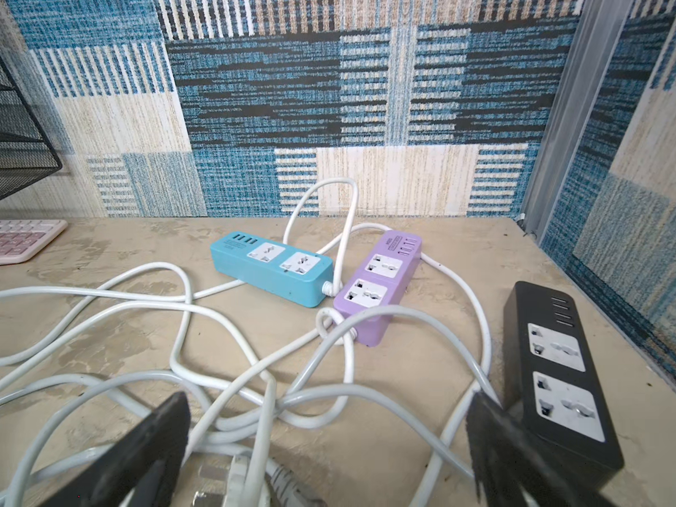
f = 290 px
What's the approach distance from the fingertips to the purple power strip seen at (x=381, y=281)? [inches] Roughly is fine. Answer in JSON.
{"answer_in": 8}
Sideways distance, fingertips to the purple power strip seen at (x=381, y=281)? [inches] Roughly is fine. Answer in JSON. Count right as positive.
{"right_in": 2}
